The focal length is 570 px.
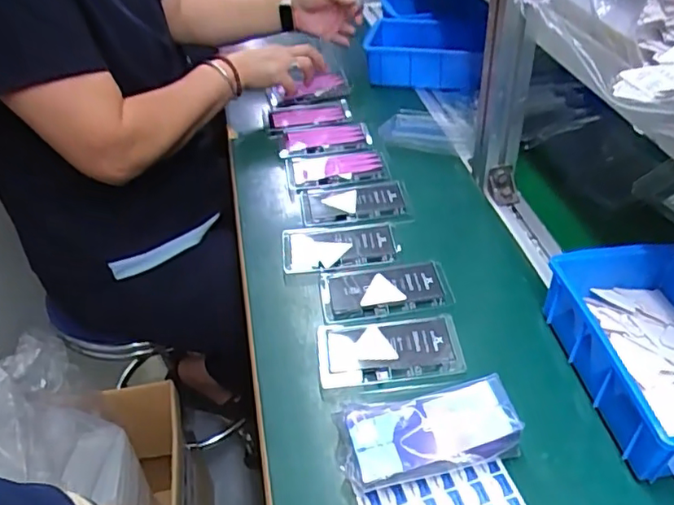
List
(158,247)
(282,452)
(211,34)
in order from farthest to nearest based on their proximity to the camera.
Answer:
(211,34) → (158,247) → (282,452)

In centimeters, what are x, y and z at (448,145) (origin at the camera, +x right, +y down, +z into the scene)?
(14.8, -14.1, 75.8)

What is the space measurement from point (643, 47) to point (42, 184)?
2.257ft

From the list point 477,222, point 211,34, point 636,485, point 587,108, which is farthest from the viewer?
point 211,34

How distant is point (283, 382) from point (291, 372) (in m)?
0.011

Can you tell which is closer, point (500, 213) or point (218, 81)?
point (500, 213)

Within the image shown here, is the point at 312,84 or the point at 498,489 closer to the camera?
the point at 498,489

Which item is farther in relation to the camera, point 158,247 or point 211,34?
point 211,34

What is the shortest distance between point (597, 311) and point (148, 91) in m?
0.598

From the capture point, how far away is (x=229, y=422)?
1.192m

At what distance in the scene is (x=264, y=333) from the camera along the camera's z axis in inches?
22.34

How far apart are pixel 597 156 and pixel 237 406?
2.665ft

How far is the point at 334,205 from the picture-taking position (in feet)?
2.299

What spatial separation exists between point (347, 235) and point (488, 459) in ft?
0.994

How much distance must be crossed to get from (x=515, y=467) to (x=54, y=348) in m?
0.742

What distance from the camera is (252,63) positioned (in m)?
0.854

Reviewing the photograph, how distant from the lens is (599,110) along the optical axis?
2.370ft

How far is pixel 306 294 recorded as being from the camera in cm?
59.6

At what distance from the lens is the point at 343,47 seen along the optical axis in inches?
39.29

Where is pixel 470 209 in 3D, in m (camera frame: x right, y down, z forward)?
(0.157, -0.050, 0.666)

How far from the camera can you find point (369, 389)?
1.604ft

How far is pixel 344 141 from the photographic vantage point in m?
0.808

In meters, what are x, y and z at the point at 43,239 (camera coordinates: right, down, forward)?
(-0.405, -0.017, 0.823)
